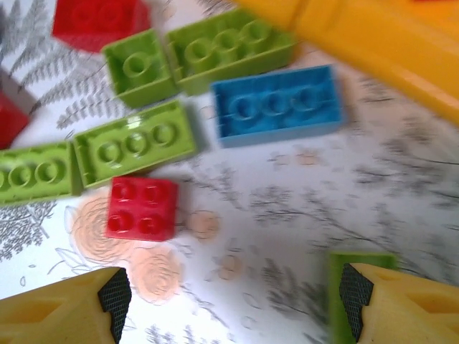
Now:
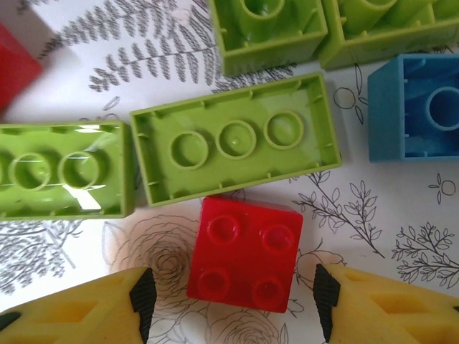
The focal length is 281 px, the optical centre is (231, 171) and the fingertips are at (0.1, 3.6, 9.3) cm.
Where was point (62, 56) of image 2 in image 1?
[41, 112]
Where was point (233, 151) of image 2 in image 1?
[134, 150]
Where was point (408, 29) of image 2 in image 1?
[214, 69]
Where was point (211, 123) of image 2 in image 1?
[121, 136]
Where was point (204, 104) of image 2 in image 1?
[115, 125]
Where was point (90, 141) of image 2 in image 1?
[53, 155]
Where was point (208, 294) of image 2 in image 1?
[115, 231]
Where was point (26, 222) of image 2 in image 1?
[19, 210]
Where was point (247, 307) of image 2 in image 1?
[141, 238]
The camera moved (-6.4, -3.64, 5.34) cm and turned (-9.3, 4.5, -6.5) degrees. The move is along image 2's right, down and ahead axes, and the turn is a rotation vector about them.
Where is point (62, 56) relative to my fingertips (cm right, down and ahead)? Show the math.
Match in image 1: (41, 112)
Lens distortion: small
Corrected for the turn = (41, 112) rotated by (9.3, -4.5, 6.5) degrees = (6, 31)
Disparity in x = 6 - 62 = -56 px
Pixels from centre = 6 - 231 = -225 px
Depth = (focal length · move right - pixels from centre · move ahead) / disparity = (281 · (-6.4) - (-225) · 5.34) / (-56) = (-1798.4 - (-1201.5)) / (-56) = -596.9 / (-56) = 10.7 cm
Right of the camera ≈ -6.6 cm
Down from the camera ≈ -4.4 cm
From the fingertips = (right, down, depth) - fingertips = (-6.6, -4.4, 10.7) - (0.1, 3.6, 9.3) = (-6.7, -8.0, 1.4) cm
If I closed now, would that point be between the fingertips? no
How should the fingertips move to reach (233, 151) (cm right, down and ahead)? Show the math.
Match in image 1: (134, 150)
Lens distortion: small
Corrected for the turn = (134, 150) rotated by (9.3, -4.5, 6.5) degrees = (111, 89)
Disparity in x = 111 - 233 = -122 px
Pixels from centre = 111 - 231 = -120 px
Depth = (focal length · move right - pixels from centre · move ahead) / disparity = (281 · (-6.4) - (-120) · 5.34) / (-122) = (-1798.4 - (-640.8)) / (-122) = -1157.6 / (-122) = 9.5 cm
Right of the camera = (x - centre x) · depth / focal length = (233 - 231) · 9.5 / 281 = 0.1 cm
Down from the camera = (y - centre y) · depth / focal length = (151 - 171) · 9.5 / 281 = -0.7 cm
From the fingertips = (right, down, depth) - fingertips = (0.1, -0.7, 9.5) - (0.1, 3.6, 9.3) = (0.0, -4.3, 0.2) cm
If I closed now, would that point be between the fingertips? no
